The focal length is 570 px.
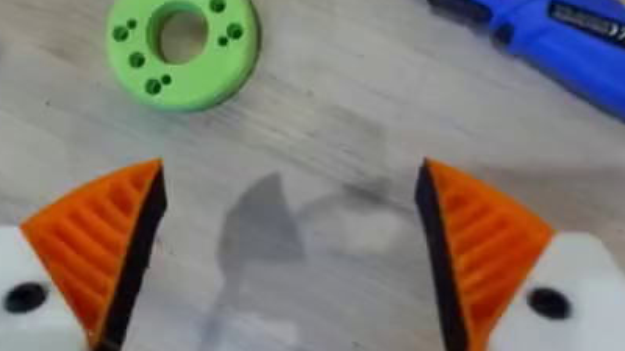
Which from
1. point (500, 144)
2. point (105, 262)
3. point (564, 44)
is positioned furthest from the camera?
point (500, 144)

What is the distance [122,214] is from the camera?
178 mm

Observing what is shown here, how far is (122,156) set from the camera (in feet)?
1.136

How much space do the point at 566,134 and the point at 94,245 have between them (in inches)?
10.25

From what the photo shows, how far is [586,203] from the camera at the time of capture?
323 mm

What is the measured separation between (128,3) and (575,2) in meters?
0.239

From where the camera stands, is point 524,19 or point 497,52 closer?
point 524,19

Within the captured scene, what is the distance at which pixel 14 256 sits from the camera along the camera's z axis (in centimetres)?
16.1

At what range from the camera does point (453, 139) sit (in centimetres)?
32.9

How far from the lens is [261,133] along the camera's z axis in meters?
0.339

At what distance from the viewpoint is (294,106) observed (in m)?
0.338

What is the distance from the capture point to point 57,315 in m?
0.145

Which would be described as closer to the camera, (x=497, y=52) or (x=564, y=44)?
(x=564, y=44)

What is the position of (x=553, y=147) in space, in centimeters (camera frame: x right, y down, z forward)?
(13.2, -1.6, 32.5)

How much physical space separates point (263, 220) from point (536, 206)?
15.3cm

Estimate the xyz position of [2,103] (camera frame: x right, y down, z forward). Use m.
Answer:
(-0.201, -0.047, 0.355)

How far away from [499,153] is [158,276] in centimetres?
21.1

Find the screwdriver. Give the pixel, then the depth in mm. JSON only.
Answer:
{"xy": [544, 5], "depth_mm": 275}
